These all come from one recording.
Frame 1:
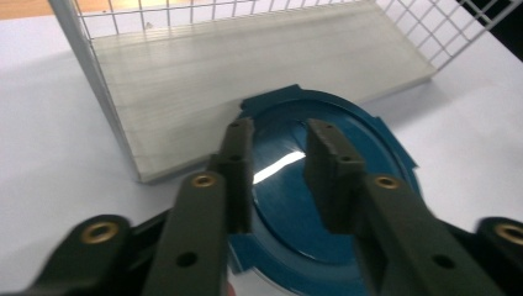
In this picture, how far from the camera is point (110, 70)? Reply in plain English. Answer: The distance between the lens and point (110, 70) is 241mm.
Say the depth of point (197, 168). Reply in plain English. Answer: From the look of it, point (197, 168) is 234mm from the camera.
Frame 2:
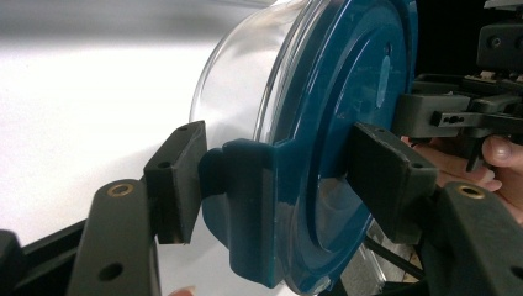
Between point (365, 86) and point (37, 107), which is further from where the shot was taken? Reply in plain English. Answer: Between point (37, 107) and point (365, 86), the object deeper in the scene is point (37, 107).
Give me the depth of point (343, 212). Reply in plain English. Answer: The camera sees point (343, 212) at a depth of 134mm.
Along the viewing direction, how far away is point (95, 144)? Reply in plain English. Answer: Seen from the camera, point (95, 144) lies at a depth of 159mm.
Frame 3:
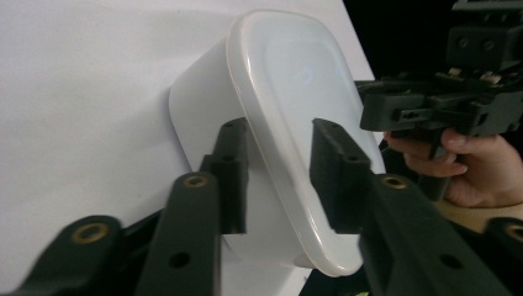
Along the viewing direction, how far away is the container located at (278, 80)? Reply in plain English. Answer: The photo places the container located at (278, 80) at a depth of 110mm.
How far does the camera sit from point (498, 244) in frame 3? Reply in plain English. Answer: The camera sees point (498, 244) in frame 3 at a depth of 55mm.
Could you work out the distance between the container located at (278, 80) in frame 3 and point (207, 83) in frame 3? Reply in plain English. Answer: The container located at (278, 80) in frame 3 and point (207, 83) in frame 3 are 30mm apart.
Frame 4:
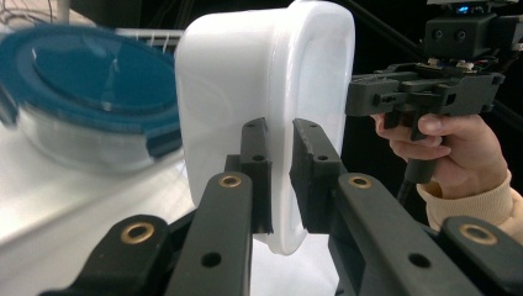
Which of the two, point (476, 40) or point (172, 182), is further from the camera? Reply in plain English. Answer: Of point (476, 40) and point (172, 182), the more distant from the viewpoint is point (172, 182).
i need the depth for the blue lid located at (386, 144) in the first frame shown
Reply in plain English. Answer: From the look of it, the blue lid located at (386, 144) in the first frame shown is 205mm from the camera.
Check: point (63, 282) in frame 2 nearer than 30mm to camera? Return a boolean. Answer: false
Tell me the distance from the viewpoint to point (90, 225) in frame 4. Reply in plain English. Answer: Looking through the camera, point (90, 225) in frame 4 is about 373mm away.
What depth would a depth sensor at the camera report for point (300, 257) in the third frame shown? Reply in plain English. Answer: The depth of point (300, 257) in the third frame shown is 115mm.
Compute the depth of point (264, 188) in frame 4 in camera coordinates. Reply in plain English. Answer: From the look of it, point (264, 188) in frame 4 is 80mm from the camera.
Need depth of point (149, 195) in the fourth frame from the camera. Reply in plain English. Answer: Measured from the camera, point (149, 195) in the fourth frame is 449mm away.
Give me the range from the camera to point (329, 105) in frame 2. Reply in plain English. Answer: Point (329, 105) in frame 2 appears at a camera distance of 91mm.
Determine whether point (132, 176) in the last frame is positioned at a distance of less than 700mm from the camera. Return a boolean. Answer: true
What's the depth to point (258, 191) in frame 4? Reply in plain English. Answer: From the look of it, point (258, 191) in frame 4 is 81mm from the camera.
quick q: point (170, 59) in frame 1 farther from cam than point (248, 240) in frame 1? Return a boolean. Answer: true
